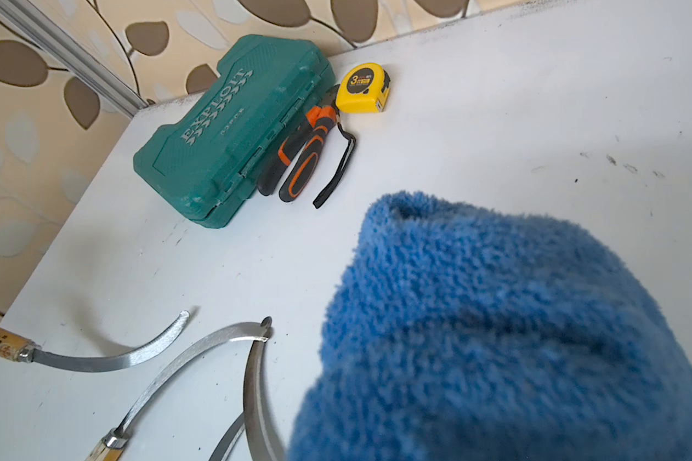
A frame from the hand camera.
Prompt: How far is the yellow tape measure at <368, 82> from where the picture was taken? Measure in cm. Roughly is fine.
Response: Depth: 42 cm.

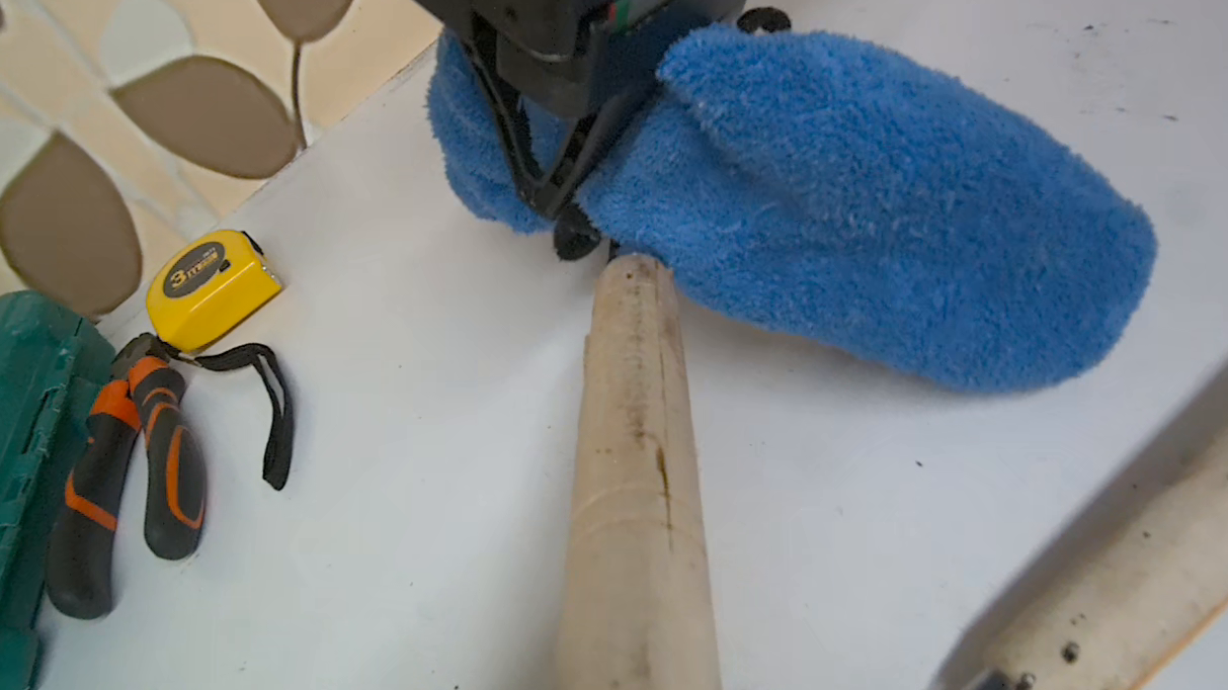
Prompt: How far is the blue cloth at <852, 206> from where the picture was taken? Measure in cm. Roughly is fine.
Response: Depth: 15 cm.

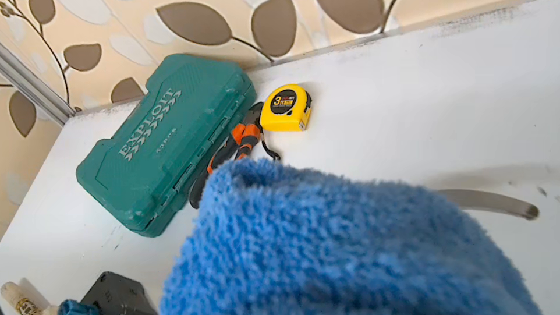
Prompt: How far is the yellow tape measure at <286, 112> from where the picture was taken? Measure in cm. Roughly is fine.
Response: Depth: 47 cm.

